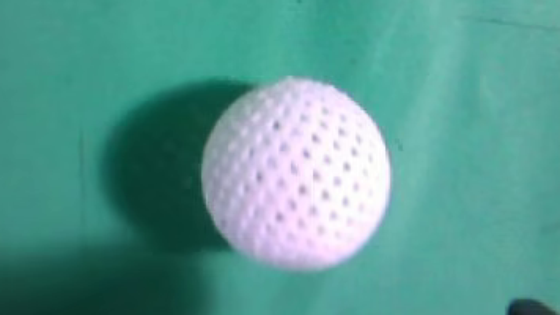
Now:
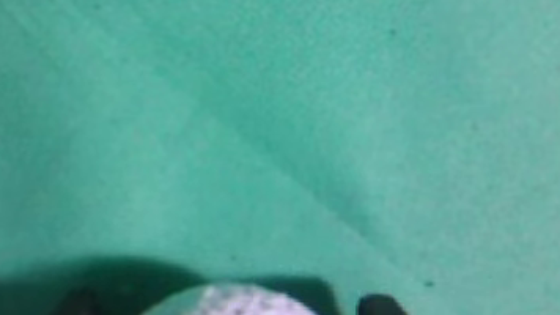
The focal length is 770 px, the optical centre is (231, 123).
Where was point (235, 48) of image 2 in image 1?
out of view
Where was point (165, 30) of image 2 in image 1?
out of view
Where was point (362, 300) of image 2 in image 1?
on the gripper
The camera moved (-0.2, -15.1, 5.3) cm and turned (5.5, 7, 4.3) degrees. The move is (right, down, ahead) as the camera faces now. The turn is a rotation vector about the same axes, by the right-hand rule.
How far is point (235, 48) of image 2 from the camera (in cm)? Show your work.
Same point in image 1: out of view, so can't triangulate
Depth by eye ~ 13.3 cm
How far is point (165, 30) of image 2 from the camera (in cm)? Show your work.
Same point in image 1: out of view, so can't triangulate
Depth by eye ~ 13.2 cm
